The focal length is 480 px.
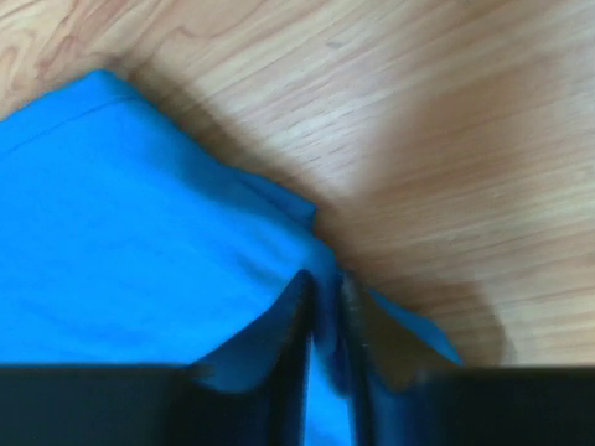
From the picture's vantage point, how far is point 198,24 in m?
0.128

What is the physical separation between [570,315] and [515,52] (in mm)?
76

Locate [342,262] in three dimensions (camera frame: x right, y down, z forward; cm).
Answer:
(1.5, 1.2, 15.2)

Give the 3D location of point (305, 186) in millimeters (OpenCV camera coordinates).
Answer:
(3, -11, 142)

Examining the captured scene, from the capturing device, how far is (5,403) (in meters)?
0.035

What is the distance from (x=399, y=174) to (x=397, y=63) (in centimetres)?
2.9

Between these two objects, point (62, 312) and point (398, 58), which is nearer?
point (398, 58)

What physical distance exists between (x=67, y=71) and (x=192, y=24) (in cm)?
5.1

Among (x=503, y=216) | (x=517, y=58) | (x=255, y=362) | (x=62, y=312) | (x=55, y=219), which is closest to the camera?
(x=255, y=362)

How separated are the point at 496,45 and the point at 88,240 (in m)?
0.154

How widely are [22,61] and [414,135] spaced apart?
0.419 feet

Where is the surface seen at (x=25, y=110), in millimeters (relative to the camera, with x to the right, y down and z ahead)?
(-88, -36, 160)

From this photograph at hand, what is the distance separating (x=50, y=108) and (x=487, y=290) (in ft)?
0.476

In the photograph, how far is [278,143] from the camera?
0.453 feet

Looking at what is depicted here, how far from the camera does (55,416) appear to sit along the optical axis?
34 millimetres

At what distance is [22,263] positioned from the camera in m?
0.210

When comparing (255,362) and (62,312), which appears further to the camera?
(62,312)

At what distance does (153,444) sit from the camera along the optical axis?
32mm

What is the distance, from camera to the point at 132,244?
17.7 centimetres

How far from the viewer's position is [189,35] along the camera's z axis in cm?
13.1

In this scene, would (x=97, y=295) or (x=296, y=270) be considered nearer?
(x=296, y=270)

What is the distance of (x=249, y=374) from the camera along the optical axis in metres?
0.074

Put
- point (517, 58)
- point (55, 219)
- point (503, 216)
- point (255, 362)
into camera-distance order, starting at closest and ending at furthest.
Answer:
point (255, 362), point (517, 58), point (503, 216), point (55, 219)
